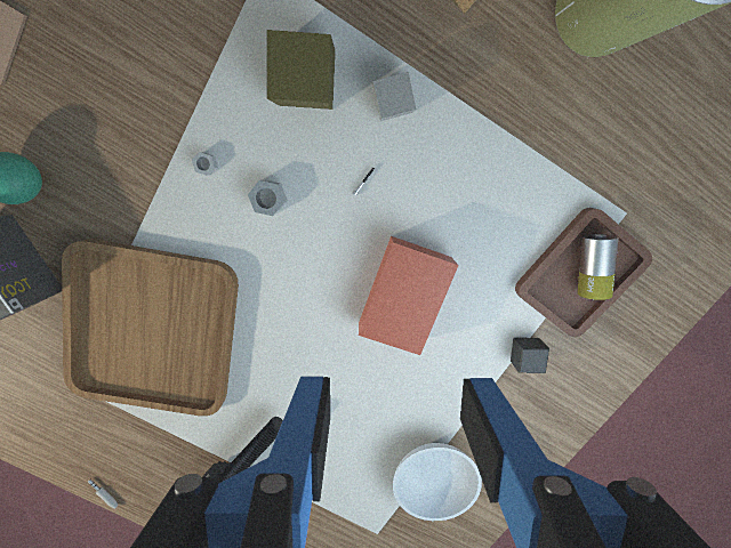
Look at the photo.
Prompt: Range to the battery seen at (597,266)?
Response: roughly 33.3 cm

Prompt: Which of these two is further from the camera: the bolt seen at (362,183), the spot at (362,513)?
Response: the spot at (362,513)

Prompt: In this image, which is closer: the spot at (98,446) or the block seen at (407,296)?
Response: the block seen at (407,296)

Prompt: Report the depth value at the nut seen at (259,204).
Response: roughly 33.7 cm

Prompt: i need the depth for the spot at (539,74)
Response: roughly 32.3 cm

